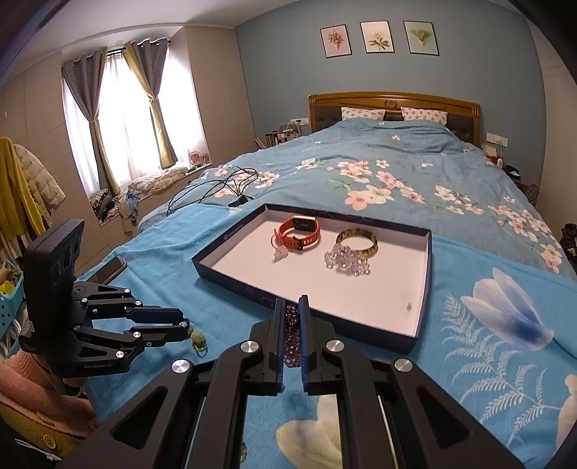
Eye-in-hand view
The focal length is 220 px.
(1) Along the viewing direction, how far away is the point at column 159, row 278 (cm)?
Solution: 32.4 centimeters
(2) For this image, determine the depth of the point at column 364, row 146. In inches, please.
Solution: 41.5 inches
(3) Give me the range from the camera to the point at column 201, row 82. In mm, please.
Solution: 1863 millimeters
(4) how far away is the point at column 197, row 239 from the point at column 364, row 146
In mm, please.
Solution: 1028 millimeters
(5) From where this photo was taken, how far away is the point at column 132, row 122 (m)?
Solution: 1.693 meters
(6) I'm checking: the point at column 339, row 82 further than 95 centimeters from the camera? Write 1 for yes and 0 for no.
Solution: 1
